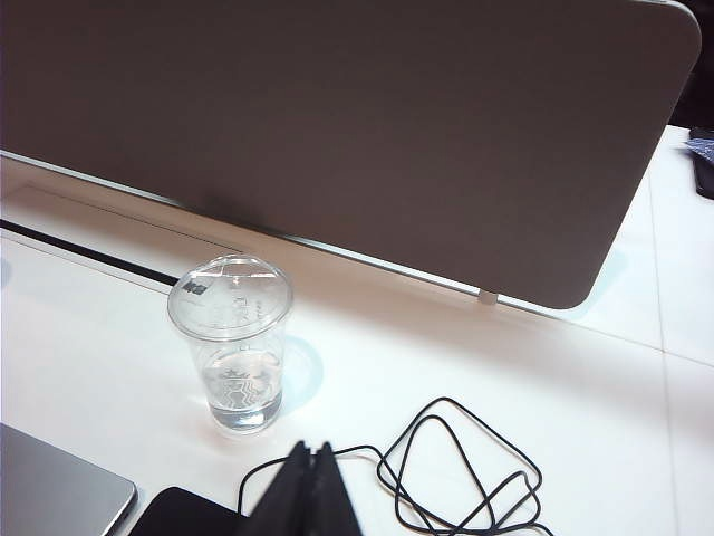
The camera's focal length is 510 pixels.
The approach depth from the fingertips to the cup is about 0.249 meters.
The approach depth from the fingertips to the silver-grey Dell laptop is about 0.176 meters.
Depth aside, aligning with the silver-grey Dell laptop needs a move of 0.231 meters to the left and 0.274 meters down.
The sideways correction needed to align the end effector with the cup is 0.099 meters to the left.
